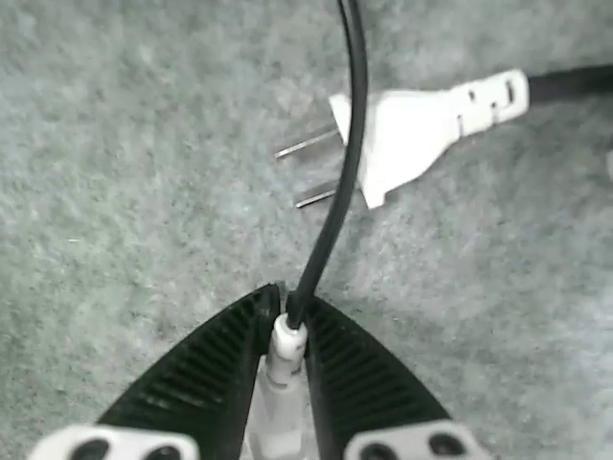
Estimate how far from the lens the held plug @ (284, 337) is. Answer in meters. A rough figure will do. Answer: 0.11 m.
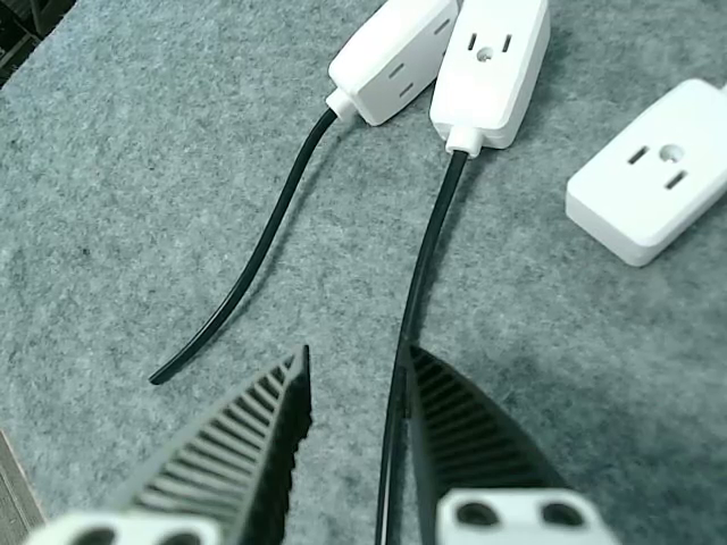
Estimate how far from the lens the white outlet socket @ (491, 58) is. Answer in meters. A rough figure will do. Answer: 0.17 m.
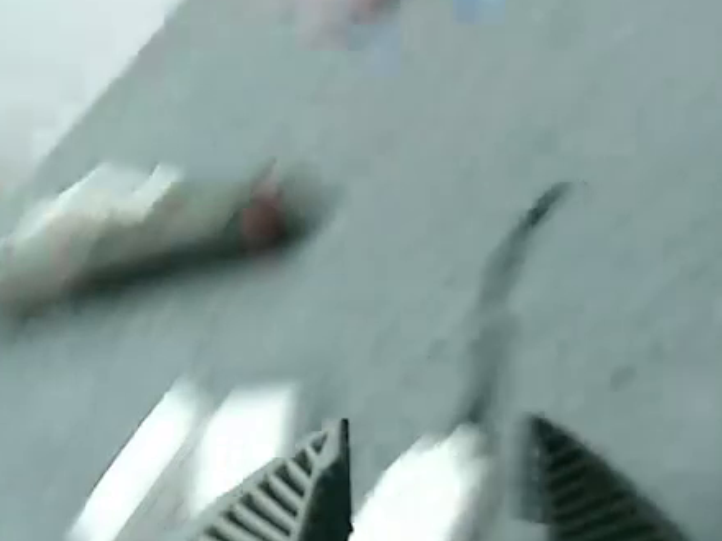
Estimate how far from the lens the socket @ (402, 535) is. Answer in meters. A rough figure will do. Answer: 0.22 m.
